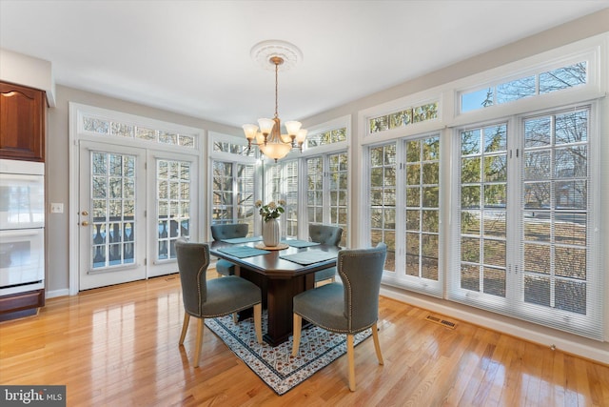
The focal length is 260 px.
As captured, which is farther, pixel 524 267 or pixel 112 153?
pixel 112 153

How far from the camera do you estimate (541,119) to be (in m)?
2.31

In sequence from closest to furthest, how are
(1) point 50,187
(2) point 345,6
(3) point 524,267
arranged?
(2) point 345,6 < (3) point 524,267 < (1) point 50,187

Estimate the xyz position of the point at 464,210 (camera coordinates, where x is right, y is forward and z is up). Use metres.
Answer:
(1.72, 2.75, -0.07)

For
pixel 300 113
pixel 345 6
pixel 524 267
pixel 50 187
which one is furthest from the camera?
pixel 300 113

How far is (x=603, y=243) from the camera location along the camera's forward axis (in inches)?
78.4

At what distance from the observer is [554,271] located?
222 centimetres

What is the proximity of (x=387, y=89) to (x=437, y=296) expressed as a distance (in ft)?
8.56

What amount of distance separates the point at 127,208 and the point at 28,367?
228 centimetres

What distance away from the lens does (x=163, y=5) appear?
1.93 m

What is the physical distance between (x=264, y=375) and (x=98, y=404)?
1.01m

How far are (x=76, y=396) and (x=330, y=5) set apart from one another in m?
3.19

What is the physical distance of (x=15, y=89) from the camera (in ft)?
8.70

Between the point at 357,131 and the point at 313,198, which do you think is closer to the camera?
the point at 357,131

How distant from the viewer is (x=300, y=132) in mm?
2590

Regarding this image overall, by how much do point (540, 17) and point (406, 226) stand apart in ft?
7.31

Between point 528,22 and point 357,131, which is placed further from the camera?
point 357,131

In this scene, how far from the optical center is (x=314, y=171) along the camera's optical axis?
4426mm

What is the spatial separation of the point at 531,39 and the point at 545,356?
272cm

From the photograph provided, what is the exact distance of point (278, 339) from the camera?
222cm

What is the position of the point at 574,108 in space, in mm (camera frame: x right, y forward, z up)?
(2262, 2148, 798)

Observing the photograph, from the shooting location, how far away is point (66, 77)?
3.07 metres

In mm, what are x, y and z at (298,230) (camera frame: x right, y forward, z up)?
(-110, 4555, -474)
